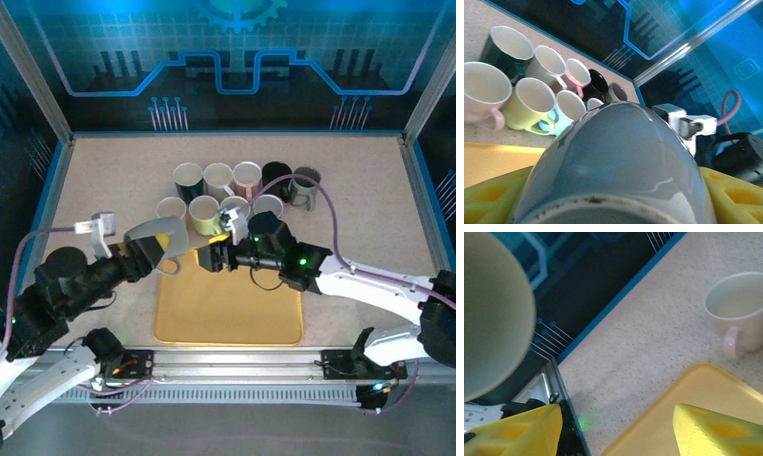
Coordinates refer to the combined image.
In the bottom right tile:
Prompt: Work out how far left or right the pale upright mug at pixel (737,309) is from the claw.
Response: right 17.6 cm

Prompt: Please estimate the fingertips' distance from the tray at pixel (662,428).
Response: approx. 23.5 cm

Prompt: If the gripper moves 24 cm in the direction it points, is it still short of the pale upright mug at pixel (737,309), or not?
Response: no

